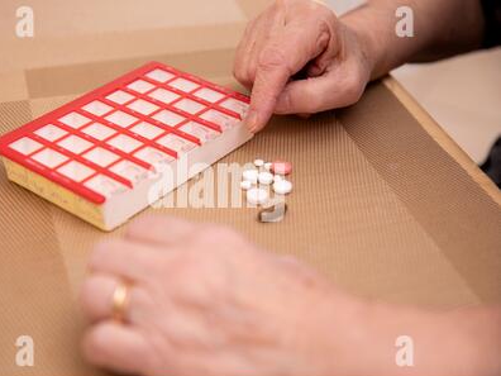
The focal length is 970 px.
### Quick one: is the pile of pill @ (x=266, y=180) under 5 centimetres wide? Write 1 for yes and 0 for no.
1

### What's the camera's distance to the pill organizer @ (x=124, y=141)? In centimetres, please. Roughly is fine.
68 centimetres

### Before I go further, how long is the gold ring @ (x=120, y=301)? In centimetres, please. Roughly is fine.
2 centimetres

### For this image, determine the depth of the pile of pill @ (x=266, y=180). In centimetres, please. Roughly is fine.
69 centimetres

